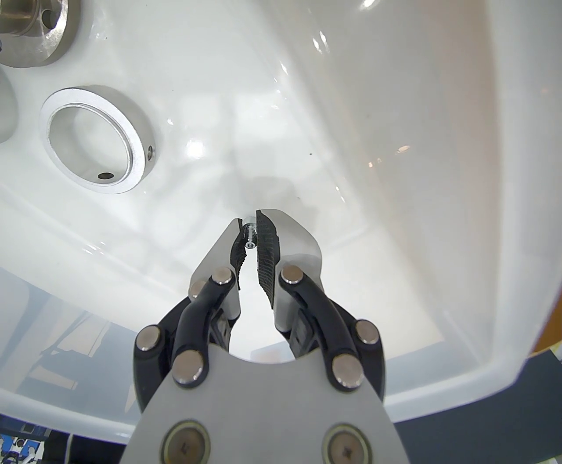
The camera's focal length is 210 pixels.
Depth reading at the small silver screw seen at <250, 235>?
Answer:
~12.5 cm.
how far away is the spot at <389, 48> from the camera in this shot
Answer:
~8.3 cm.
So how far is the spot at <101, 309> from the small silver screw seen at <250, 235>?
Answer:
~18.7 cm.
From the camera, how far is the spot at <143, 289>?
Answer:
~18.4 cm.
